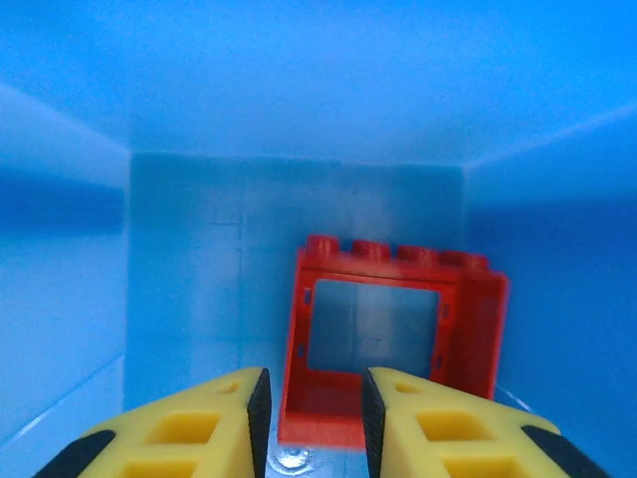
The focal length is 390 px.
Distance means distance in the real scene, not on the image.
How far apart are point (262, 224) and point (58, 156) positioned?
6.5 cm

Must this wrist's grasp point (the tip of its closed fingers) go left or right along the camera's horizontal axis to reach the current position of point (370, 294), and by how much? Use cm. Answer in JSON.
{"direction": "right", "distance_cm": 2.1}

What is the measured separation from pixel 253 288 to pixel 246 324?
0.044ft

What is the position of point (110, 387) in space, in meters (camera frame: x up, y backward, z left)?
(-0.051, -0.133, 0.069)

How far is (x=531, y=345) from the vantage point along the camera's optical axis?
109mm

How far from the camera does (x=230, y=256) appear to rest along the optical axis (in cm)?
14.1

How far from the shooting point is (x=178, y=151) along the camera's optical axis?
0.442 feet

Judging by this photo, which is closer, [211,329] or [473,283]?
[473,283]

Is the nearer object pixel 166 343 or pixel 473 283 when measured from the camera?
pixel 473 283

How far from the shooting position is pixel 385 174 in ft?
0.47

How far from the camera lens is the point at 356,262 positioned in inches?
4.42

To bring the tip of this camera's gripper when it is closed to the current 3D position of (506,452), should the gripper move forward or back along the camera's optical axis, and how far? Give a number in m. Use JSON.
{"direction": "back", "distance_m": 0.037}

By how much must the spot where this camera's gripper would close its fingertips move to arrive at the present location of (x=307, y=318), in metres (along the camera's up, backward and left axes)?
(0.007, -0.047, 0.003)

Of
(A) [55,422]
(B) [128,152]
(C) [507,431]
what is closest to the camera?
(C) [507,431]

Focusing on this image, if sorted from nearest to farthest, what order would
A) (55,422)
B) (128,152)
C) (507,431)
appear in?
(507,431)
(55,422)
(128,152)

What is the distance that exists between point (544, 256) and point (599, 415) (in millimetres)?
39

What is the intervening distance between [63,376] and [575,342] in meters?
0.14

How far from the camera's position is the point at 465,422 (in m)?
0.07

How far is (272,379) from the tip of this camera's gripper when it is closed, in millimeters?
57

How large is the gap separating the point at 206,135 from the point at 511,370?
0.379 feet

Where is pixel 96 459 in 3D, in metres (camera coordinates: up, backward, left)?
(-0.031, -0.055, 0.031)

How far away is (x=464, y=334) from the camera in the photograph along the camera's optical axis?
12.4 cm

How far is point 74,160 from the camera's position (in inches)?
4.21

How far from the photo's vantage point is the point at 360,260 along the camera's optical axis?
0.11 meters

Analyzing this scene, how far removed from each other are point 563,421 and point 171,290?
0.406 feet

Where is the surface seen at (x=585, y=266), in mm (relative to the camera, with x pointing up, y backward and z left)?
(-6, -92, -65)
